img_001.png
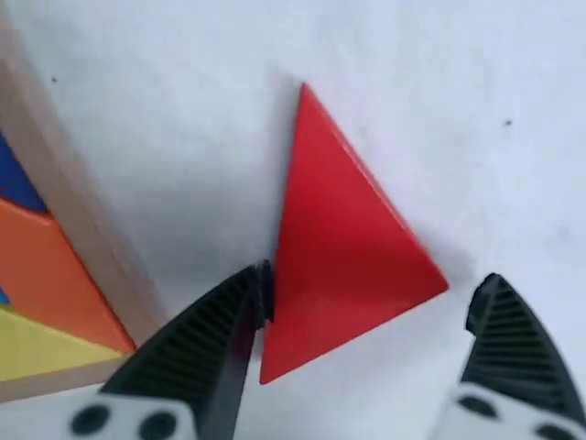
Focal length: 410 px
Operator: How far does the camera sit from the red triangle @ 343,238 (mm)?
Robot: 112 mm
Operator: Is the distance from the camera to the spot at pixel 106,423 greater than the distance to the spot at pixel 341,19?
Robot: no
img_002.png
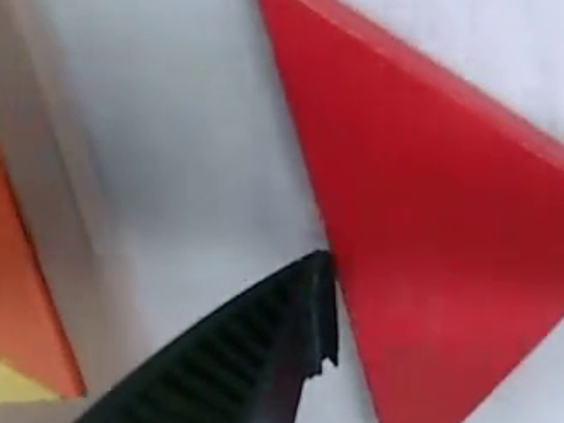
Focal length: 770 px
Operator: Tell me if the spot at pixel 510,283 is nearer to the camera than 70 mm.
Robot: no
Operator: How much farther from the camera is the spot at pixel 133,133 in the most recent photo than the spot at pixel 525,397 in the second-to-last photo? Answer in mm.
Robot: 49 mm
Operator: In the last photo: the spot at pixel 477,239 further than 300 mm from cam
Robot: no
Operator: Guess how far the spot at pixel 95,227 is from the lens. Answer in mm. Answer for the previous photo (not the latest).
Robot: 108 mm
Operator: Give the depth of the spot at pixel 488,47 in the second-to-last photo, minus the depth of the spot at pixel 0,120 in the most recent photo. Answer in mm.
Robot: -22 mm
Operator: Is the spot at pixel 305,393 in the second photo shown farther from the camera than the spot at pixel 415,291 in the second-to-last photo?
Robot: yes
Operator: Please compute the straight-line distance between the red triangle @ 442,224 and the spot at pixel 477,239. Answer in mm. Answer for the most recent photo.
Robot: 6 mm
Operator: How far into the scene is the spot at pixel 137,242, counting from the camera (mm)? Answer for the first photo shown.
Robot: 120 mm
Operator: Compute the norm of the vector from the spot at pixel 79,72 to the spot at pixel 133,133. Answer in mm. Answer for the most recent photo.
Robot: 12 mm
